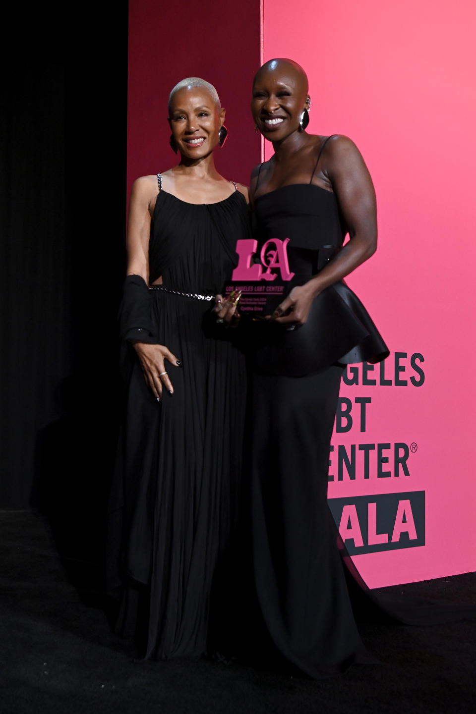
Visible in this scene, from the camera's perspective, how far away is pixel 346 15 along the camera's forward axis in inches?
127

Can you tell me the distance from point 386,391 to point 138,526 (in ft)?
4.52

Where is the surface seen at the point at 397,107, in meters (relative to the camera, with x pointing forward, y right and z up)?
(3.37, 0.69, 1.07)

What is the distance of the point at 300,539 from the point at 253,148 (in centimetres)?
152

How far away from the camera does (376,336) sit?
2.18 metres

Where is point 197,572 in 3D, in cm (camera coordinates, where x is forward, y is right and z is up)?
(230, -12, -63)

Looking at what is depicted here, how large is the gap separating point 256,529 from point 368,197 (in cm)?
97

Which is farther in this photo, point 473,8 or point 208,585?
point 473,8

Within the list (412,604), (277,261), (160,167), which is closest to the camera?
(277,261)

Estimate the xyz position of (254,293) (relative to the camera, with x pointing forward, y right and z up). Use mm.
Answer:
(2037, 42, 166)

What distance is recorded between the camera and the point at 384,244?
331 centimetres

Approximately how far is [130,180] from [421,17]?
1.50 metres

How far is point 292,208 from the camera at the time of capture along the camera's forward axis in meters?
2.20

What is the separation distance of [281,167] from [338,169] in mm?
207

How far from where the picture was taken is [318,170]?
219 centimetres

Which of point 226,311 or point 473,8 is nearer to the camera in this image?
point 226,311

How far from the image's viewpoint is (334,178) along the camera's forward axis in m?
2.17

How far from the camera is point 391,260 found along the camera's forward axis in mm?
3326

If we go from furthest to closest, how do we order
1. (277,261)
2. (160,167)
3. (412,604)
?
(160,167)
(412,604)
(277,261)

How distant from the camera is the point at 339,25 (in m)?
3.20

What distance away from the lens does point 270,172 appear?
2.36 metres

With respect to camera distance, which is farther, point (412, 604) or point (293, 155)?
point (412, 604)

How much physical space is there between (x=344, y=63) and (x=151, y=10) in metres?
1.01
